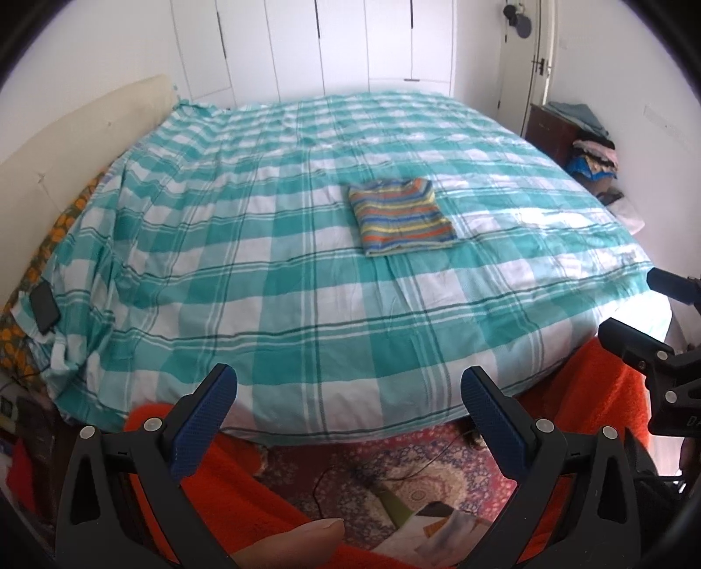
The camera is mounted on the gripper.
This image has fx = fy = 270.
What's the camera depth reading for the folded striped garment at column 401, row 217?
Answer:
around 58.1 cm
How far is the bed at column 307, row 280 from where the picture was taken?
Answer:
around 48.8 cm
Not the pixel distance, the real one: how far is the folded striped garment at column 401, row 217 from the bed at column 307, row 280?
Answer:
around 25.9 cm
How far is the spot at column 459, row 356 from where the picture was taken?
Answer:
around 35.8 cm
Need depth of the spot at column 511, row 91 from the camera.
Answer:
around 205.3 cm
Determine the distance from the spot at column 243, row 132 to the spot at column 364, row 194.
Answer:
around 89.6 cm
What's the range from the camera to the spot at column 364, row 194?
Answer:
around 63.3 cm
